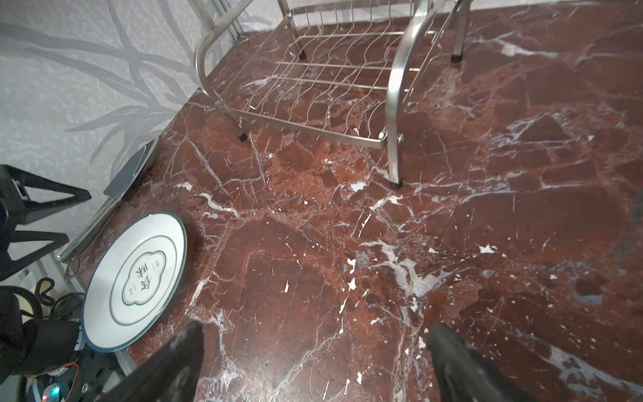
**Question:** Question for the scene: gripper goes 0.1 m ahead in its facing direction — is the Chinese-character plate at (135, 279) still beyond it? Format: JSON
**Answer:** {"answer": true}

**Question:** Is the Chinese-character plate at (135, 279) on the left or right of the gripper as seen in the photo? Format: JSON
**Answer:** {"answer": "left"}

